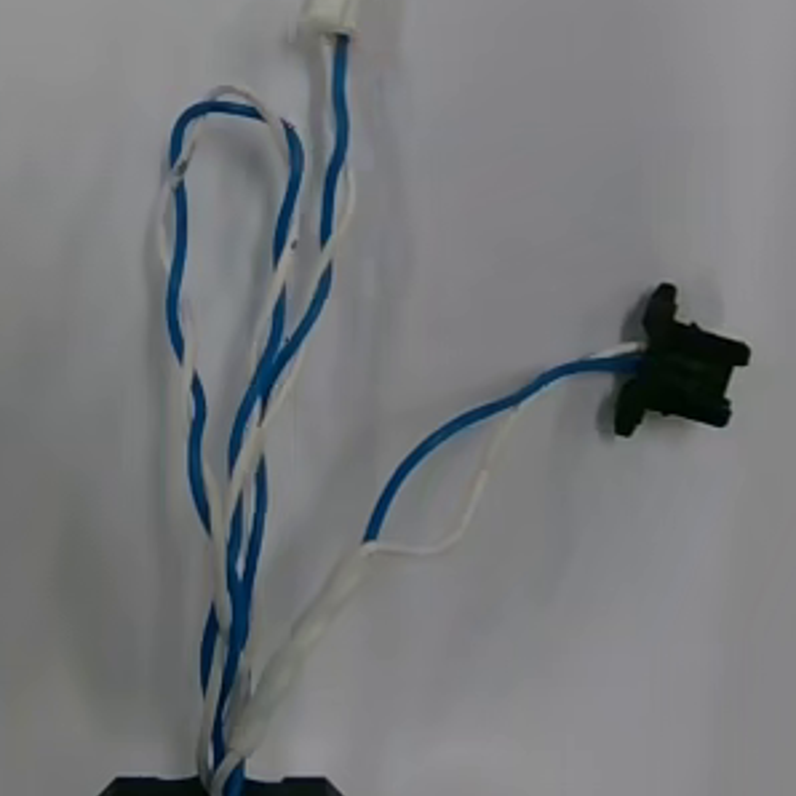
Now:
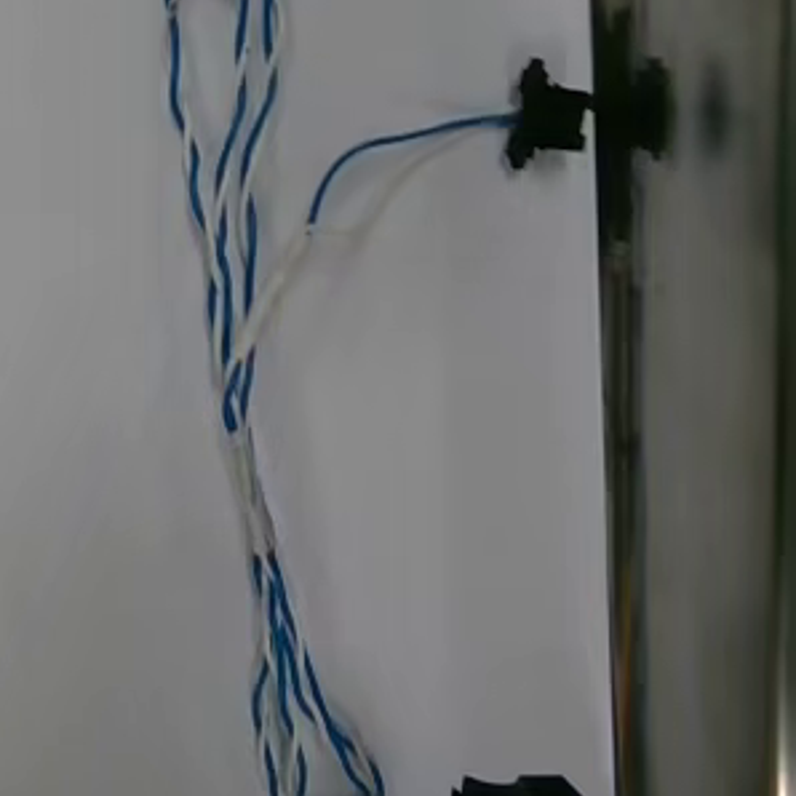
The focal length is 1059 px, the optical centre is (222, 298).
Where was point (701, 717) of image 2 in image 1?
out of view
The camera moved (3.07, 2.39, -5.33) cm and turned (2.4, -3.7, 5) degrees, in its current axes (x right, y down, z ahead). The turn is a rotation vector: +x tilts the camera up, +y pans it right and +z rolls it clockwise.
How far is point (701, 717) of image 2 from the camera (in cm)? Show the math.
Match in image 1: out of view, so can't triangulate
Estimated depth ≈ 14.7 cm
